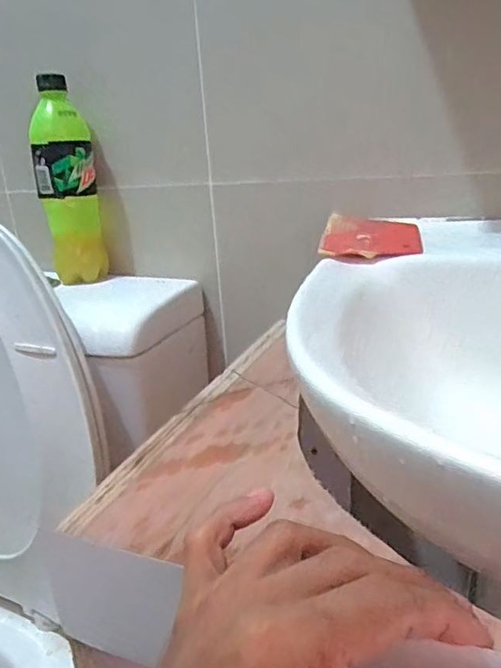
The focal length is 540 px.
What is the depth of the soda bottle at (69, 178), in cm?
58.5
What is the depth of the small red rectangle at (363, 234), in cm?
45.9
